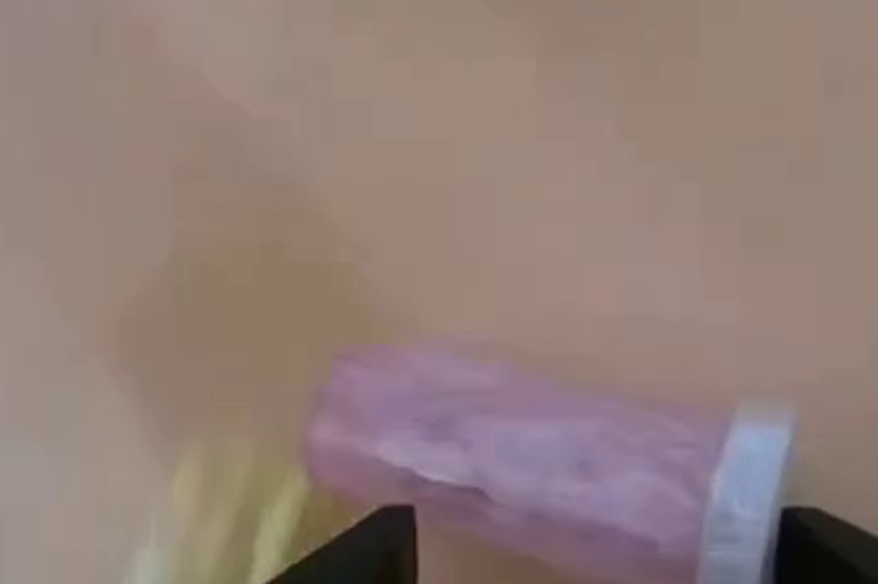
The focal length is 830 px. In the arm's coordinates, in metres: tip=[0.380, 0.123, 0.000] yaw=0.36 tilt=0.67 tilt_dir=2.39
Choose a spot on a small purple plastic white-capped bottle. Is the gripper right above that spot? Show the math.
Small purple plastic white-capped bottle: at (550, 478)
Where the gripper would land: (616, 537)
Offset right in the picture ~ -0.007 m
Offset up in the picture ~ 0.008 m
Picture right, in the arm's axes = (cos(yaw), sin(yaw)) = (cos(0.36), sin(0.36)) = (0.936, 0.352)
Picture up, in the arm's axes = (-sin(yaw), cos(yaw)) = (-0.352, 0.936)
Move = offset right * picture right + offset up * picture up = -0.007 * (0.936, 0.352) + 0.008 * (-0.352, 0.936) = (-0.009, 0.005) m
Goal = tip + move = (0.380, 0.123) + (-0.009, 0.005) = (0.371, 0.128) m
Length of the move = sqrt((-0.009)**2 + 0.005**2) = 0.010 m
Lined up (within 0.02 m)? 0.010 < 0.02, so yes
